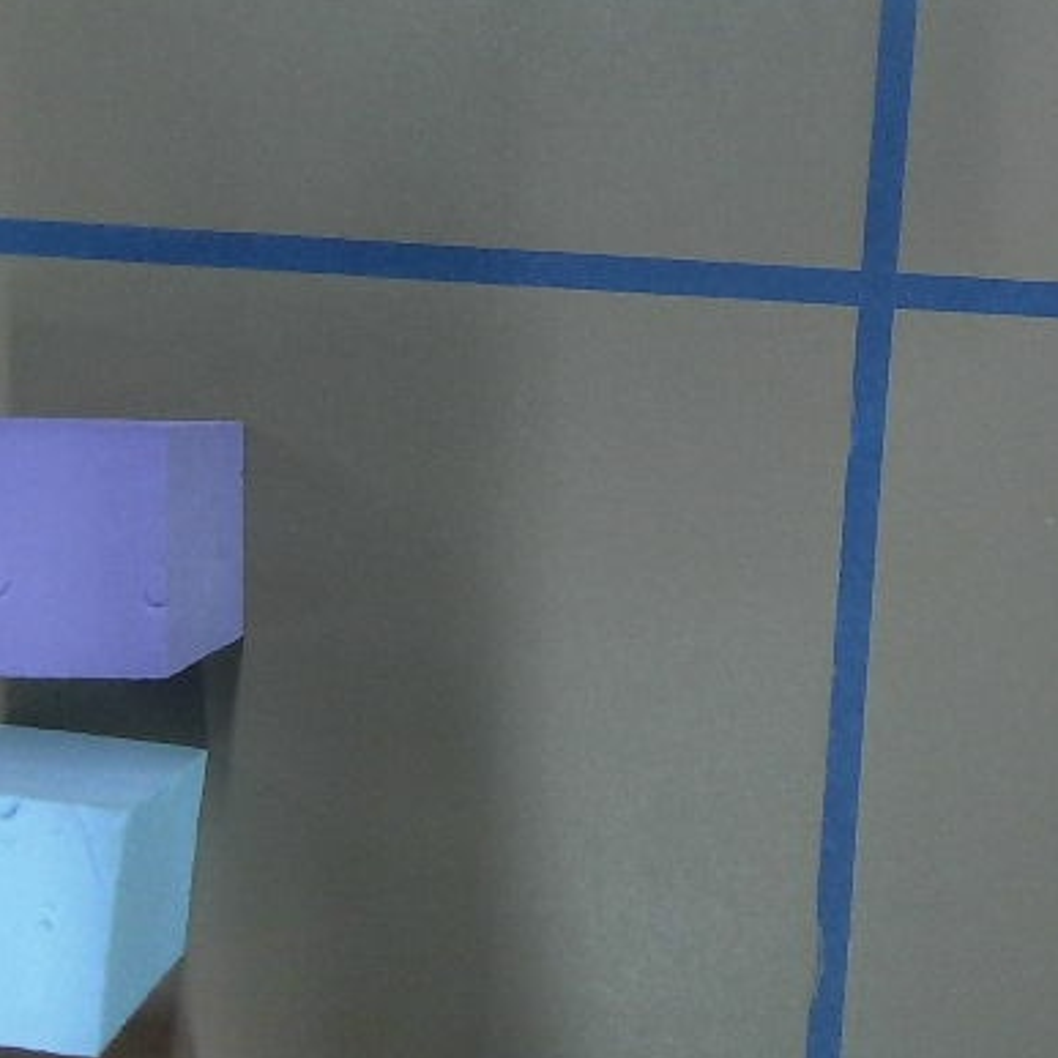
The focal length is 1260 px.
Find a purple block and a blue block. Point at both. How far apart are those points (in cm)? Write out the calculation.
Purple block: at (72, 542), depth ≈ 29.4 cm
Blue block: at (20, 889), depth ≈ 29.4 cm
Difference in the image plane ≈ 8.2 cm
Depth difference = 29.4 - 29.4 = 0.0 cm
Total distance = sqrt(difference in the image plane^2 + depth difference^2) = sqrt(8.2^2 + 0.0^2) = 8.2 cm
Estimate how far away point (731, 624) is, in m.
0.360
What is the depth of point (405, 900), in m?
0.361
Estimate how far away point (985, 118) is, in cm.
35.5
